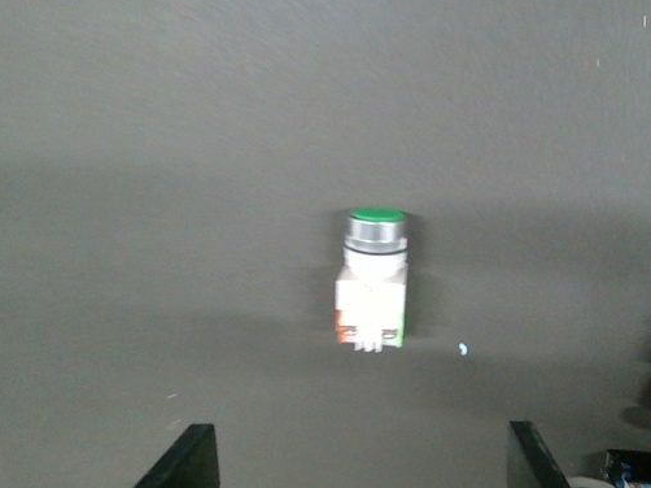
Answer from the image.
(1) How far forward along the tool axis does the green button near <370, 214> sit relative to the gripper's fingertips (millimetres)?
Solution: 83 millimetres in the pointing direction.
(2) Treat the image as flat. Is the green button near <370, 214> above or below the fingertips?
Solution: In the image, the green button near <370, 214> is above the fingertips.
